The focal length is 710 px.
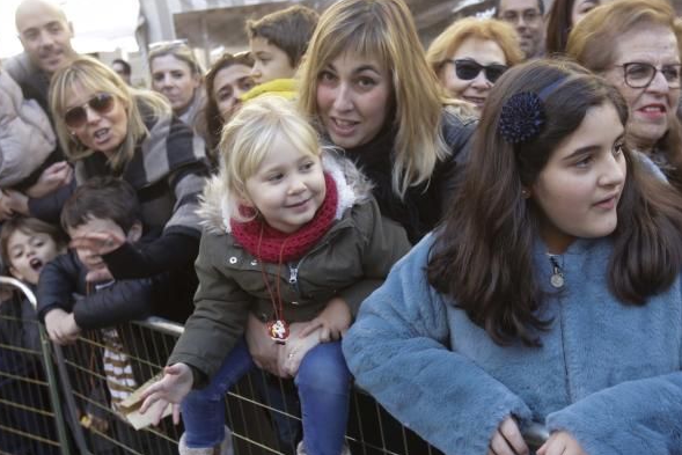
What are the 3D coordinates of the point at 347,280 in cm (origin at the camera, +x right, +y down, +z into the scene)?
(2, 15, 195)

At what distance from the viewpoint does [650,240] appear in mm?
1424

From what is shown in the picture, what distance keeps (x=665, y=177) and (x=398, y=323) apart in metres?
0.75

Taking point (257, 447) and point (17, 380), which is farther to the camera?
point (17, 380)

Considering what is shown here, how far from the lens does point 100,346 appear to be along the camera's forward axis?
2.75m

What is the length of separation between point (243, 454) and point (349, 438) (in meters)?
0.51

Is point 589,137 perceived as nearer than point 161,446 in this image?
Yes

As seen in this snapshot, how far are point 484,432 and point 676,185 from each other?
3.20ft

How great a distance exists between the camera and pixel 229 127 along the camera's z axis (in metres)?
2.03

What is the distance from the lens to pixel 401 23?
2.10m

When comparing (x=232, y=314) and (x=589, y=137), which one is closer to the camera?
(x=589, y=137)

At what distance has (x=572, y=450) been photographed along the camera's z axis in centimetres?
130

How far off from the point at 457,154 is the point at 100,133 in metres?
1.55

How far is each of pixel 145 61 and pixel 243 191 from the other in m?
7.06

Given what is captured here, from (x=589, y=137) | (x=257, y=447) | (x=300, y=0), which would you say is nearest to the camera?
(x=589, y=137)

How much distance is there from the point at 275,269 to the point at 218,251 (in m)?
0.18

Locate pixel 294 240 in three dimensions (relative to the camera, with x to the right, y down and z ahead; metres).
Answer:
(-0.12, 0.03, 1.92)

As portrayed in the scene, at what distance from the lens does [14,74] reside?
3798 millimetres

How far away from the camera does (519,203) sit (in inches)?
57.7

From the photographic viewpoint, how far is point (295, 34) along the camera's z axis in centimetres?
283

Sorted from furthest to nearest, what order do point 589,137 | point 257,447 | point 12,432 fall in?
point 12,432 > point 257,447 > point 589,137

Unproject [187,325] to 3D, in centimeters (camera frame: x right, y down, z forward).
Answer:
(-44, 28, 204)

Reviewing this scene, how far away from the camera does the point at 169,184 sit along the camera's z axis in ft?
9.38
